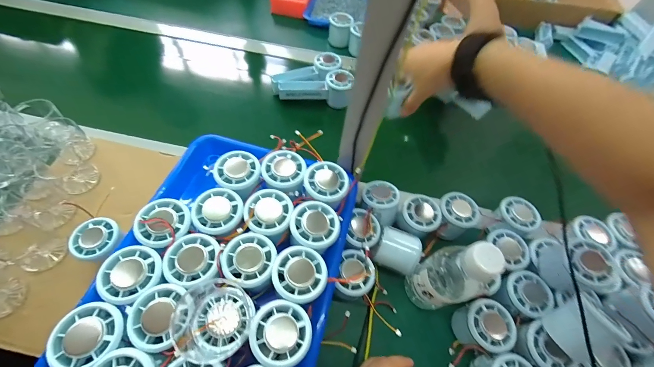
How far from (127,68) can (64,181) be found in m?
0.906

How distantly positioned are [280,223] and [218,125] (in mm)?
1249

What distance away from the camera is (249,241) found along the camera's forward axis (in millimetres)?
316

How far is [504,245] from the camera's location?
0.399 metres

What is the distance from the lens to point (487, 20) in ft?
1.549

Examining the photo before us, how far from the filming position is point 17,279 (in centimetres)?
38.1

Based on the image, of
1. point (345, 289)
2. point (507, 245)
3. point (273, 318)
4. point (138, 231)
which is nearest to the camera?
point (273, 318)

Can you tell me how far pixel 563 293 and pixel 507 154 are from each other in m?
0.445

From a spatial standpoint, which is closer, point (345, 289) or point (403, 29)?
point (403, 29)

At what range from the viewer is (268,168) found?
367 millimetres

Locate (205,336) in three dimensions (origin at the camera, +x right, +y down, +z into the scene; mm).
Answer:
(-111, 141, 262)

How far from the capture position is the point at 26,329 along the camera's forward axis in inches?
14.27

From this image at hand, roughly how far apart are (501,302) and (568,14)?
0.896m

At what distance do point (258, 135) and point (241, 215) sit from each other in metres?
0.711

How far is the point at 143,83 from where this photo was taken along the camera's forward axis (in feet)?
3.936

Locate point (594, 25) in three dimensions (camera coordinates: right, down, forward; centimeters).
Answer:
(67.1, -39.6, 71.3)

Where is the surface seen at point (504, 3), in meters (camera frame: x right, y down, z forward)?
(0.563, -0.571, 0.902)

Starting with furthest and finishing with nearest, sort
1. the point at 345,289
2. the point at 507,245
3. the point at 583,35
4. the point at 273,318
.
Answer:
the point at 583,35 → the point at 507,245 → the point at 345,289 → the point at 273,318

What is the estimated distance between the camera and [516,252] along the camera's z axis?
39.5 cm

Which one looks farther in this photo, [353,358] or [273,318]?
[353,358]

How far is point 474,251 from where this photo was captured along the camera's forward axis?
0.881 feet

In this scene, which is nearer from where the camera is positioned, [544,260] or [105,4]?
[544,260]

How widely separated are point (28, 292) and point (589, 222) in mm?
804
